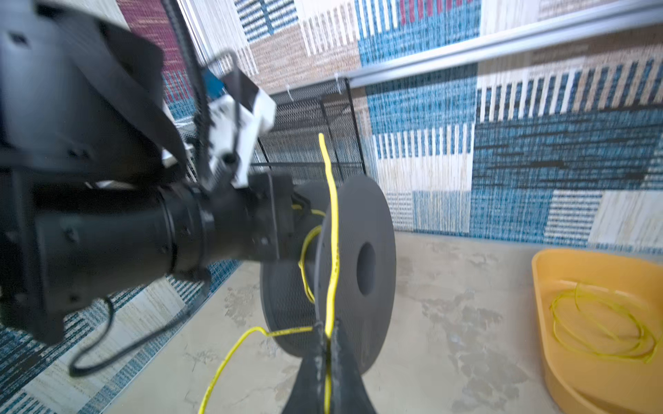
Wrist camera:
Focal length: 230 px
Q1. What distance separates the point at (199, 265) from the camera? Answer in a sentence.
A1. The point at (199, 265) sits about 14.3 centimeters away.

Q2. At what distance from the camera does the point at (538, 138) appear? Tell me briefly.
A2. About 43.7 centimeters from the camera.

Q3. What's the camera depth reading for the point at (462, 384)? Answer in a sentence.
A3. The depth is 33.5 centimeters.

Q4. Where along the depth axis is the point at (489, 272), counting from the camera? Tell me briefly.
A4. Maybe 47.0 centimeters.

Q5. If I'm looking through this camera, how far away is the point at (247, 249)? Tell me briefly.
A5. Roughly 17.3 centimeters from the viewpoint.

